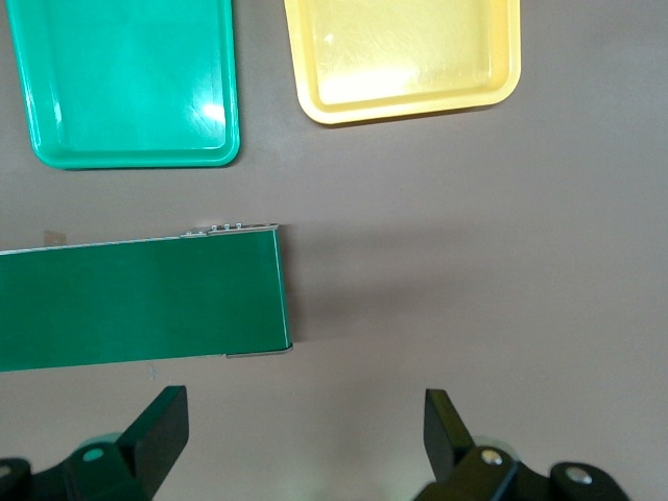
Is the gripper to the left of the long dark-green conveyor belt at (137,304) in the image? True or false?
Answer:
false
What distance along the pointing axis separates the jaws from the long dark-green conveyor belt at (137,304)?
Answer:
approximately 319 millimetres
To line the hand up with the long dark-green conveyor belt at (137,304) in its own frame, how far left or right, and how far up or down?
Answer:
left: 226 millimetres, down: 40 millimetres
